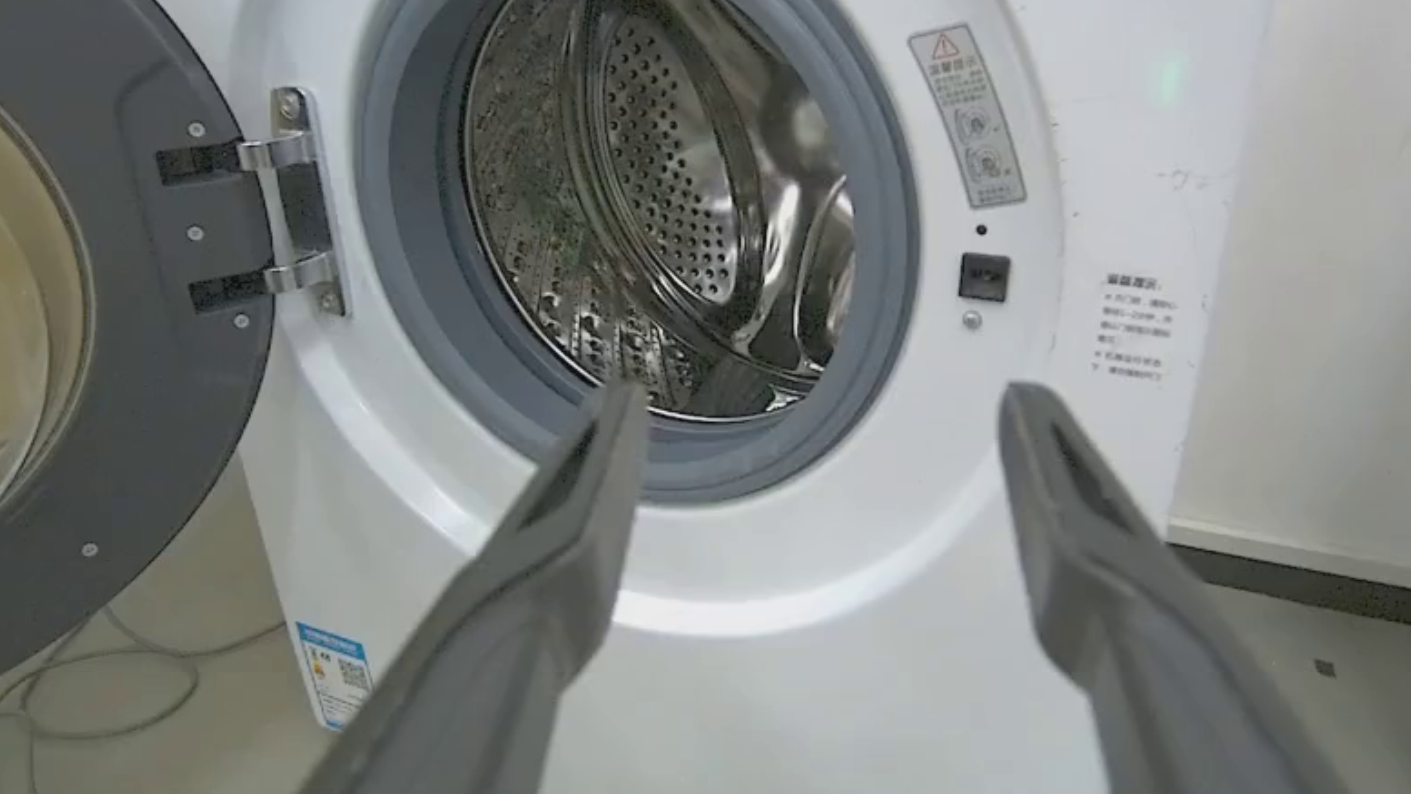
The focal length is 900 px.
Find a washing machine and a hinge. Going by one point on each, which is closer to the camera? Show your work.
Washing machine: pixel (669, 51), depth: about 83.0 cm
Hinge: pixel (280, 155), depth: about 51.0 cm
Compare the depths: 51.0 < 83.0
Closer: hinge
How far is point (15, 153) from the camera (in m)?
0.412
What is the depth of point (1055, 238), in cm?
38.8
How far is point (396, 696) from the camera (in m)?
0.071
